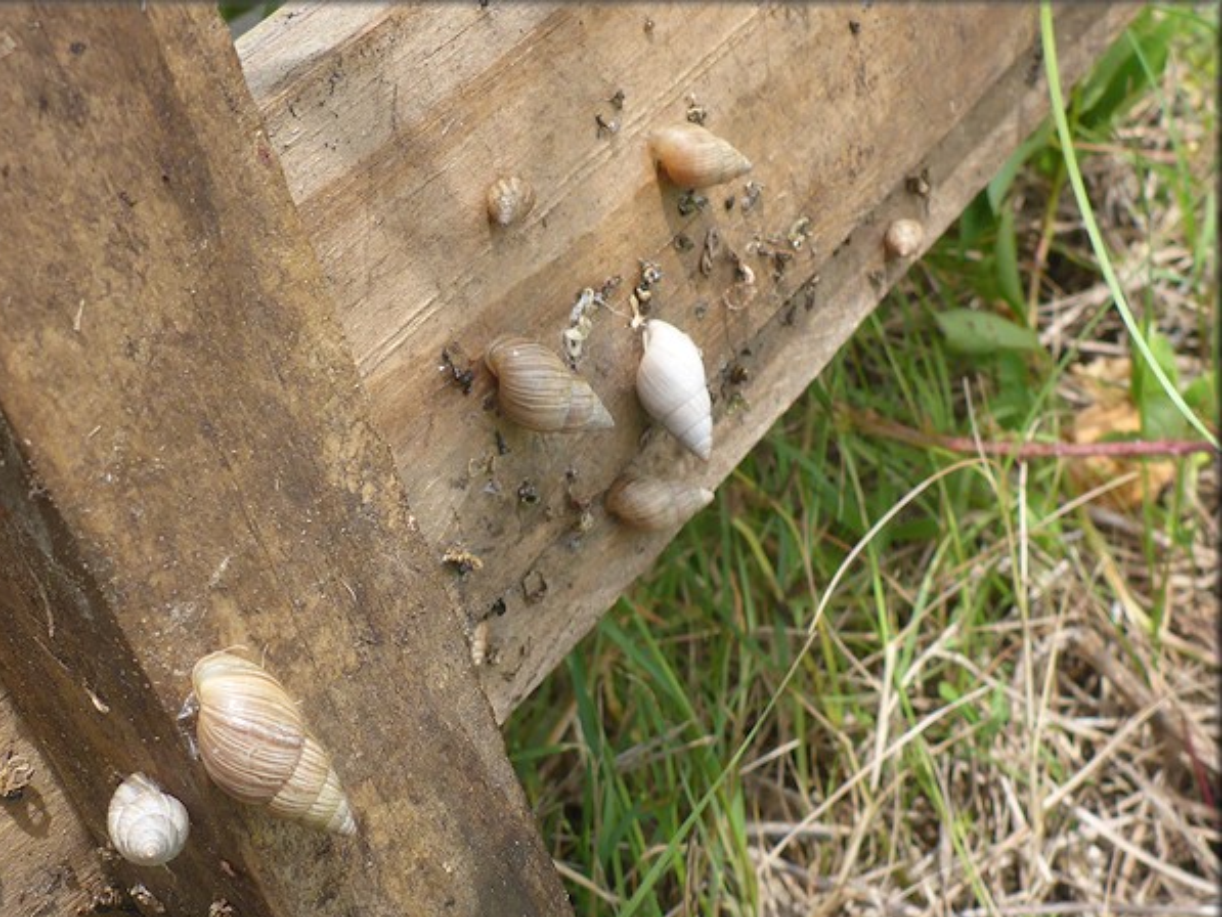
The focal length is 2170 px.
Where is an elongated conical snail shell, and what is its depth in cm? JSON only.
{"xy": [265, 744], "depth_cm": 25.6}
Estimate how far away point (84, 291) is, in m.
0.252
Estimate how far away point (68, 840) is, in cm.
28.9
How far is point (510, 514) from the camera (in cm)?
31.9
